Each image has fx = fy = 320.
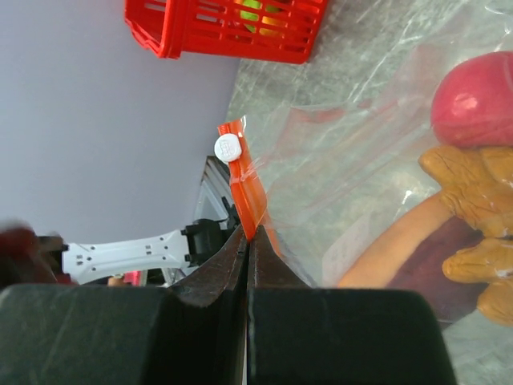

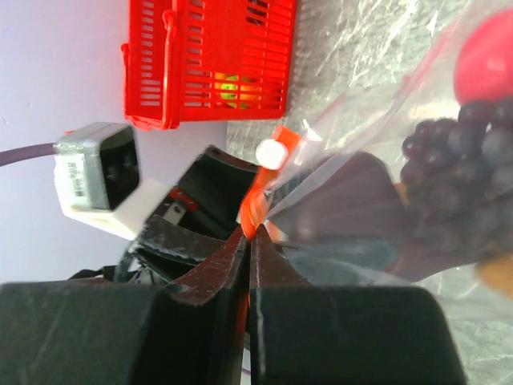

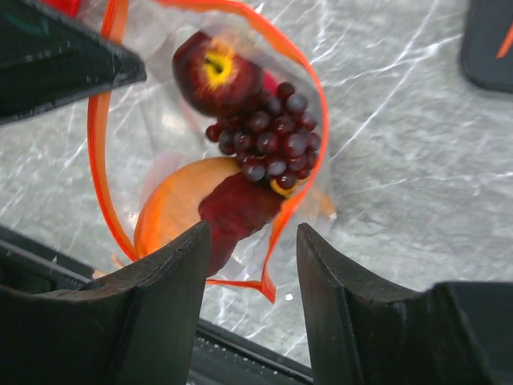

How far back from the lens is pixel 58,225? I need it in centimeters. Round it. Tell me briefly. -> Roughly 46 cm from the viewpoint.
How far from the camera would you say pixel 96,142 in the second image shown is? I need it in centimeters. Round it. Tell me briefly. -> 17 cm.
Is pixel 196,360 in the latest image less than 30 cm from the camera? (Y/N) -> N
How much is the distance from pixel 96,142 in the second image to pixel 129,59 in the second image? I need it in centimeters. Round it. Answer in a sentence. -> They're about 60 cm apart.
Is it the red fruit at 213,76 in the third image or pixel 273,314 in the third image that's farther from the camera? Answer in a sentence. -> That would be pixel 273,314 in the third image.
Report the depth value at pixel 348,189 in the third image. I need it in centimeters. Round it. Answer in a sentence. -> It's 40 cm away.
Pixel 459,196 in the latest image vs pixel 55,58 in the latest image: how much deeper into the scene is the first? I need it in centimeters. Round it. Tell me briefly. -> 23 cm more distance.
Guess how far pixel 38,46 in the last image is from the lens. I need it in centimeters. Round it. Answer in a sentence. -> The depth is 15 cm.
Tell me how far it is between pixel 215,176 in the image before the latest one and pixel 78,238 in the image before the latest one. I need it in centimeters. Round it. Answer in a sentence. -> My estimate is 61 cm.
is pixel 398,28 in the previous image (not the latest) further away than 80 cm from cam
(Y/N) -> N
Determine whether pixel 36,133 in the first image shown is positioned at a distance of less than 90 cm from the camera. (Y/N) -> Y
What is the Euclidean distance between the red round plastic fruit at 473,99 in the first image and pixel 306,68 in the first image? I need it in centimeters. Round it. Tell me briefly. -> Roughly 33 cm in a straight line.
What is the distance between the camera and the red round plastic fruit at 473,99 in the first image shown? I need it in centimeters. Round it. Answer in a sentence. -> It's 23 cm away.
